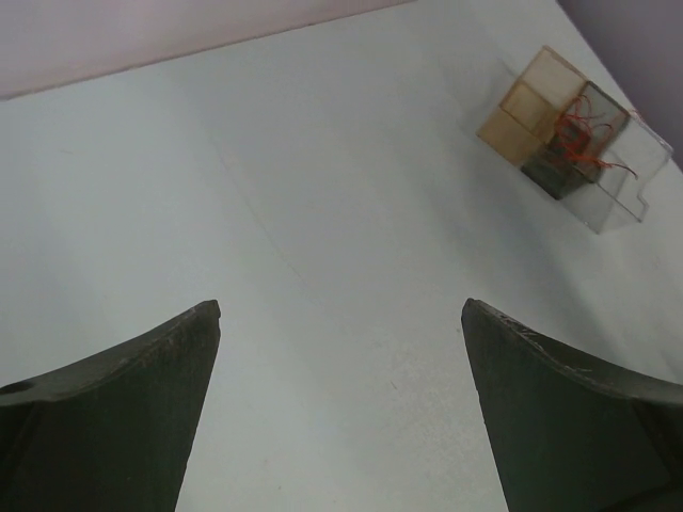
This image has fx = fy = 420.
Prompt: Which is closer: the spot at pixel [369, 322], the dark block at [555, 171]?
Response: The spot at pixel [369, 322].

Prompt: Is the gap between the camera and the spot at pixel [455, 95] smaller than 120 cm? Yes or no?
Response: Yes.

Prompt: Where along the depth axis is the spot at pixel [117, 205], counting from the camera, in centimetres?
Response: 43.4 cm.

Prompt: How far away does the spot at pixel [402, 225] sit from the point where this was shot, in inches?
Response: 20.4 in.

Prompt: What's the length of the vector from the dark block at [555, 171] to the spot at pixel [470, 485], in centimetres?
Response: 41.0 cm.

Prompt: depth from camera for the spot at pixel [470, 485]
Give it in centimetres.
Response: 44.5 cm.

